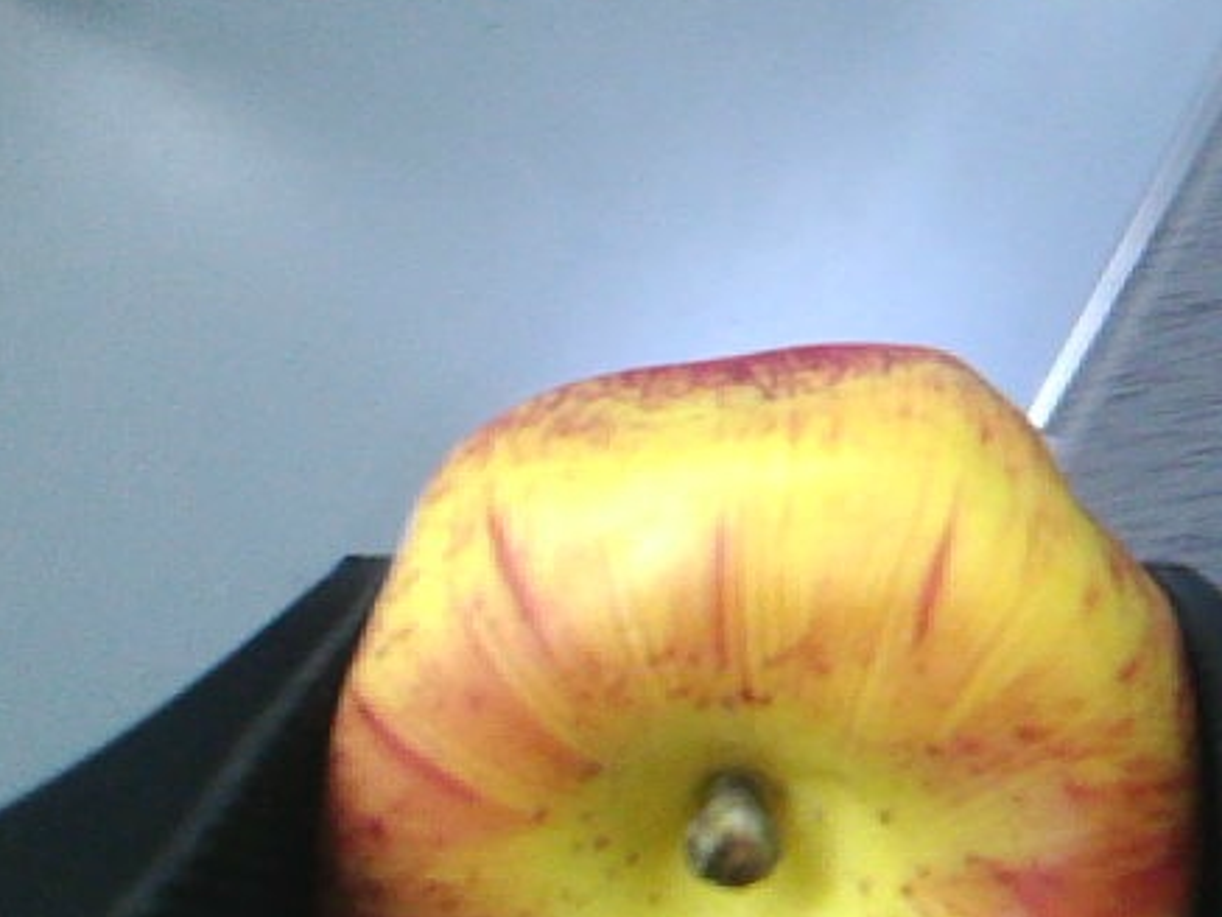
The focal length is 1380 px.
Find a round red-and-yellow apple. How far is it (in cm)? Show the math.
Location: (767, 708)
Endpoints: (345, 689), (1187, 689)
Size in pixels = 1187 - 345 = 842 px
Actual size: about 5.7 cm
Distance = focal length * actual size / size in pixels = 1380 * 5.7 / 842 = 9.3 cm
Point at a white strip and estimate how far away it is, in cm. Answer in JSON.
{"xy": [1142, 227], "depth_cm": 28.3}
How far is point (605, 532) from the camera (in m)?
0.088
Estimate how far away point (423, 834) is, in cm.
8.8
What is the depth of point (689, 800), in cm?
9.1
